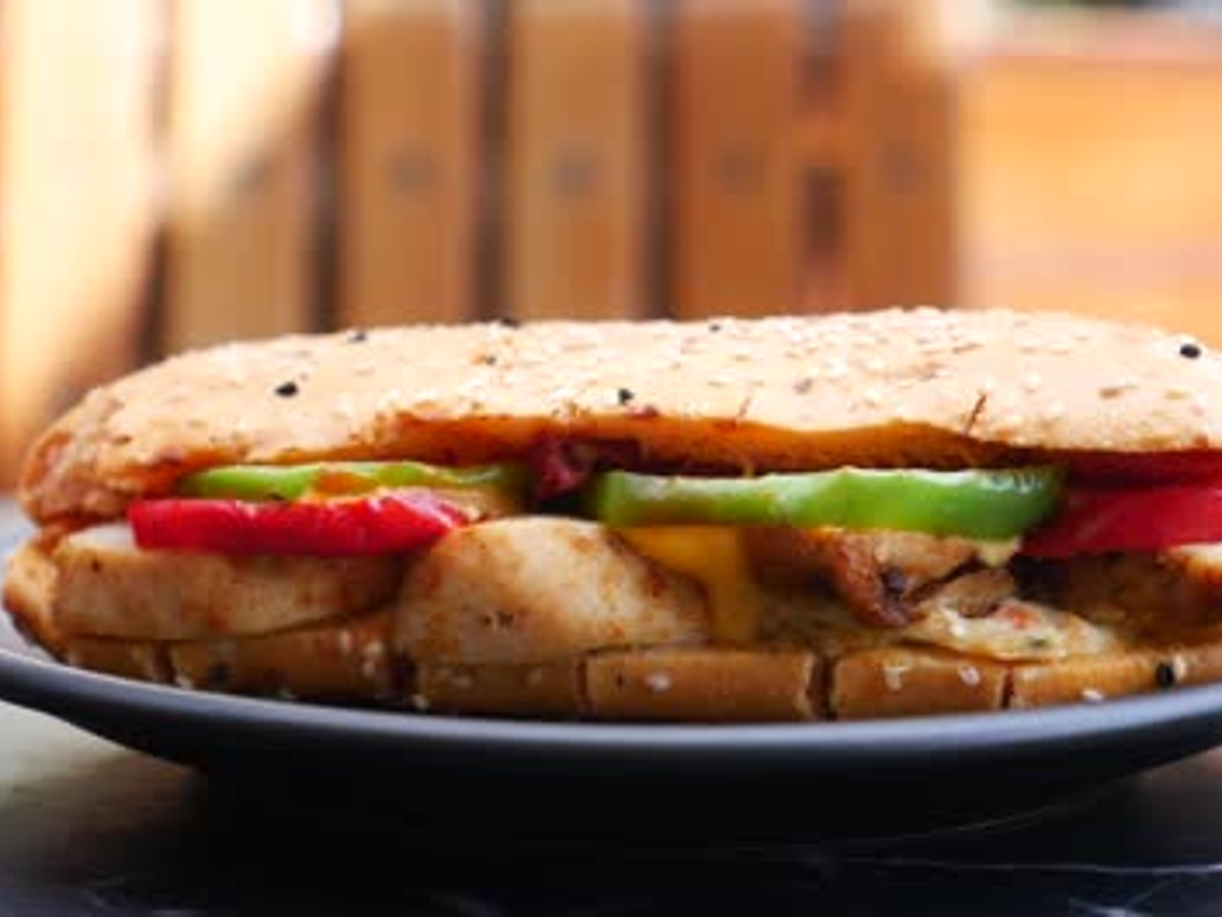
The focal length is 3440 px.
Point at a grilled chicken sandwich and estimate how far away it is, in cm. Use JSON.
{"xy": [692, 519], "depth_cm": 51.5}
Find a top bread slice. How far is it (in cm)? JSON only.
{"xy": [668, 394], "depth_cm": 53.0}
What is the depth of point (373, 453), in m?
0.544
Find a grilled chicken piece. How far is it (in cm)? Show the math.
Pixel: (206, 588)
Edge pixels: (57, 588), (394, 592)
Size in the image = √((394 − 57)² + (592 − 588)²) = 337 px
True size ≈ 5.2 cm
Depth = focal length × true size ÷ size in the image = 3440 × 5.2 ÷ 337 = 53.1 cm
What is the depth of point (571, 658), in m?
0.514
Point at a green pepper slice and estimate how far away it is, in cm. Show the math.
Pixel: (838, 501)
Edge pixels: (584, 498), (1060, 498)
Size in the image = 1060 − 584 = 476 px
True size ≈ 7.0 cm
Depth = focal length × true size ÷ size in the image = 3440 × 7.0 ÷ 476 = 50.6 cm
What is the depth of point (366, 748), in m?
0.466
